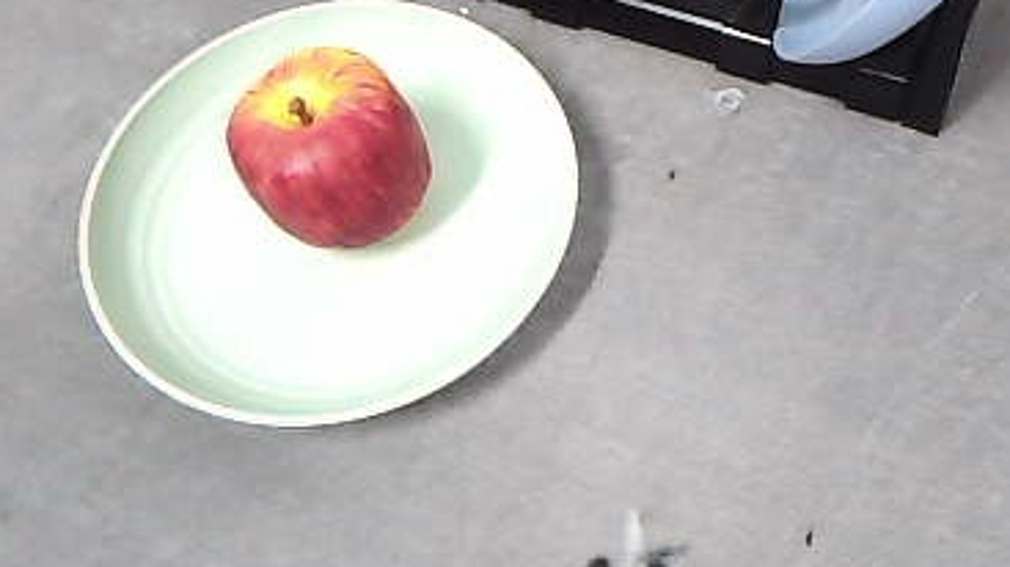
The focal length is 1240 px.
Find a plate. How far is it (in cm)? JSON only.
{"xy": [416, 260], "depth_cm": 50.3}
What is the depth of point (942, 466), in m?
0.453
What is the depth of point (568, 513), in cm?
45.7
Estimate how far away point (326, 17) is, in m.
0.538
